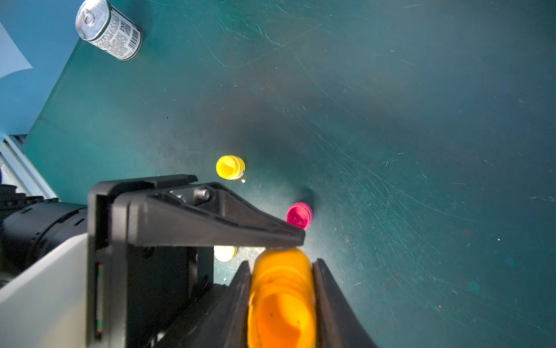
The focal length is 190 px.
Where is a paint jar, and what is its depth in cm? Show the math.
Pixel: (282, 317)
Edges: (250, 298), (315, 298)
Size in pixels = 315 − 250 = 65 px
Real size ≈ 2.5 cm
Distance = focal length × real size ÷ size in pixels = 190 × 2.5 ÷ 65 = 7.3 cm
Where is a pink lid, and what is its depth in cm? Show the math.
Pixel: (300, 212)
Edges: (288, 209), (311, 219)
Size in pixels = √((311 − 288)² + (219 − 209)²) = 25 px
Real size ≈ 3.2 cm
Distance = focal length × real size ÷ size in pixels = 190 × 3.2 ÷ 25 = 24.3 cm
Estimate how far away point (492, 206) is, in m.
0.23
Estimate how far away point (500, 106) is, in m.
0.23
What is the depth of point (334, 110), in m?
0.28
